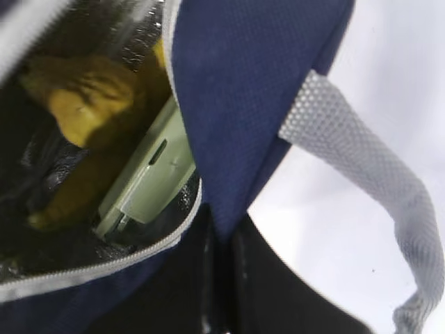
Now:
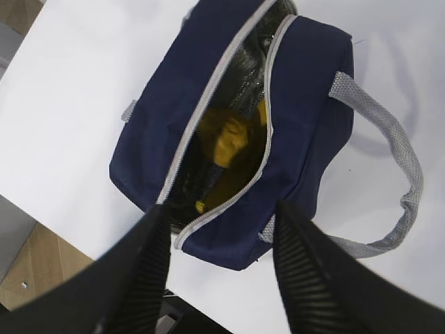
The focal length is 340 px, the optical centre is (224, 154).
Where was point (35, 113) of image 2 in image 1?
out of view
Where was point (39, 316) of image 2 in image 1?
on the gripper
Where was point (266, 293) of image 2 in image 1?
hidden
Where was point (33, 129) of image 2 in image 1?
out of view
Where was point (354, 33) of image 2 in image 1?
out of view
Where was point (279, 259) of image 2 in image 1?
on the gripper
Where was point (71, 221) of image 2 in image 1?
out of view
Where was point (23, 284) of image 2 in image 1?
out of view
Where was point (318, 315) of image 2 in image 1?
on the gripper
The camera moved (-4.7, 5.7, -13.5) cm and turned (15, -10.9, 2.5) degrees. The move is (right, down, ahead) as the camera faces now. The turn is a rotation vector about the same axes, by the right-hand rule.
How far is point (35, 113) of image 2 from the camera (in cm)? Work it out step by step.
Match in image 1: out of view, so can't triangulate
Depth ≈ 60.9 cm
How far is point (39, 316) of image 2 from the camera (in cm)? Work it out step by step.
Match in image 1: it moves with the camera, so can't triangulate
Depth ≈ 6.0 cm
